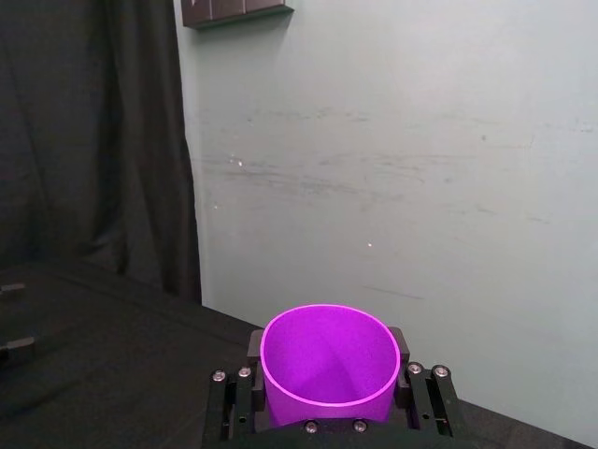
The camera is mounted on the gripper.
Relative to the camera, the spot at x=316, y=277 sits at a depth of 0.794 m.
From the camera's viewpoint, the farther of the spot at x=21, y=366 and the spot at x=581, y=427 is the spot at x=581, y=427.
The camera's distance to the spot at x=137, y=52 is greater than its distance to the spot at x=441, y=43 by 0.216 m.
